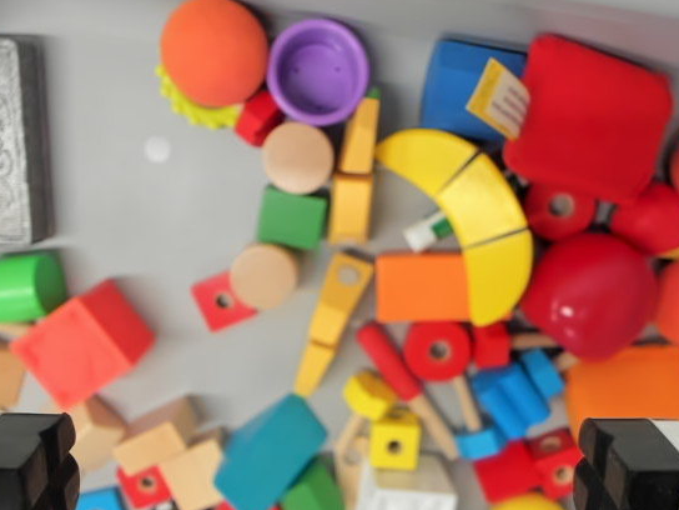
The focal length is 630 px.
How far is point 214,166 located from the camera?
0.430 metres

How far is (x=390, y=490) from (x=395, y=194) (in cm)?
19.8

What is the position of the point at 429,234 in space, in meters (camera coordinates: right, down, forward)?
(0.060, -0.014, 0.419)

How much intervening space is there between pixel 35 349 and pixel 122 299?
0.065 meters

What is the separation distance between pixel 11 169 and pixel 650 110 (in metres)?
0.390

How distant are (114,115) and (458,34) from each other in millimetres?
227

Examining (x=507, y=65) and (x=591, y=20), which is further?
(x=507, y=65)

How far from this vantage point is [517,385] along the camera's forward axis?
1.381 feet

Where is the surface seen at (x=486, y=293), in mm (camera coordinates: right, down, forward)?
(92, 24, 395)

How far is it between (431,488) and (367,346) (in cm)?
10.4

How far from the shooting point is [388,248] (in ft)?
1.438

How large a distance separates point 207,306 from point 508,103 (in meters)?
0.245

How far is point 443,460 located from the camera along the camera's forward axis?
47.0cm

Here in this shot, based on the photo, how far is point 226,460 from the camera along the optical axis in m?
0.425

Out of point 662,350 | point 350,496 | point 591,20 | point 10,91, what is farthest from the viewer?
point 350,496

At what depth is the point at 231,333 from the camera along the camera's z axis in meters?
0.453

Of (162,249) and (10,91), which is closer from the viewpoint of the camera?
(10,91)

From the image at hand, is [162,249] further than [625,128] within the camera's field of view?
Yes

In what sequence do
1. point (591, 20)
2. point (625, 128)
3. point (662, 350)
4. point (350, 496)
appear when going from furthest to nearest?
point (350, 496) > point (662, 350) > point (625, 128) > point (591, 20)

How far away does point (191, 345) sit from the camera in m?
0.455

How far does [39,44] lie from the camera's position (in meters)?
0.414

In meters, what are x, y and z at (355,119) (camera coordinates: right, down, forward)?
(0.009, -0.082, 0.383)

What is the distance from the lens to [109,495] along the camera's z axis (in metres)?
0.467
